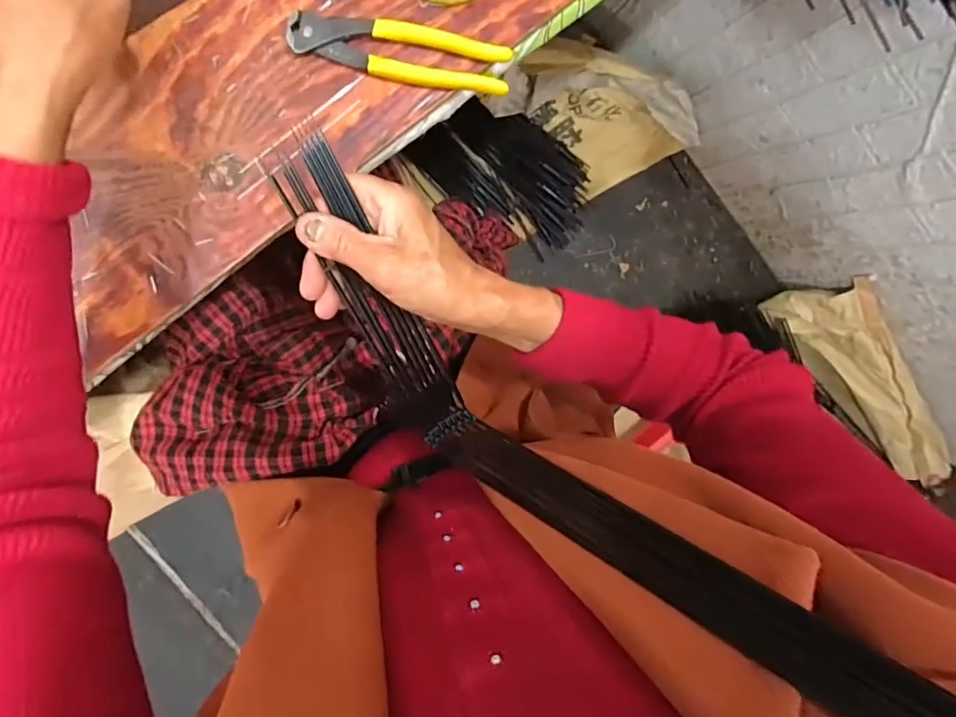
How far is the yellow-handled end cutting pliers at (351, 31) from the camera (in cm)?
40.7
